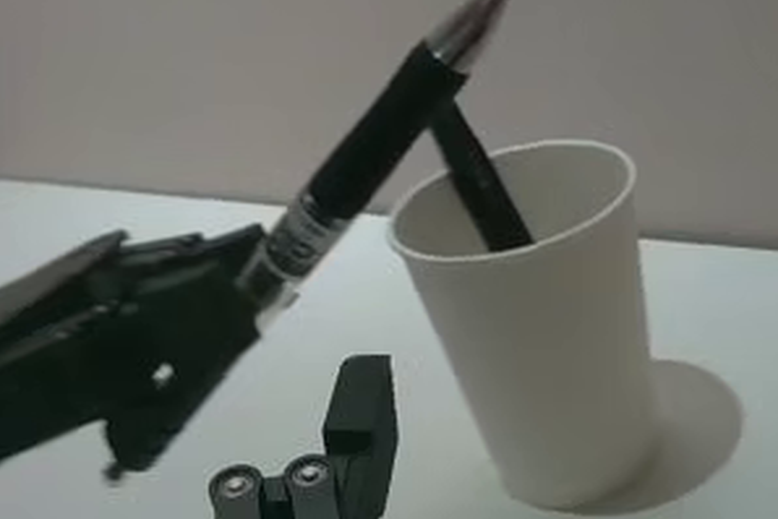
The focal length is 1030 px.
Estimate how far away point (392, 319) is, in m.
0.537
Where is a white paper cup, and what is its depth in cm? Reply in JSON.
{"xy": [541, 322], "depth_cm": 33.0}
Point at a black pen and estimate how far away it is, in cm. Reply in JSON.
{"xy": [437, 69], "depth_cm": 18.2}
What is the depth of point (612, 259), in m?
0.334
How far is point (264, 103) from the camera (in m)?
0.689
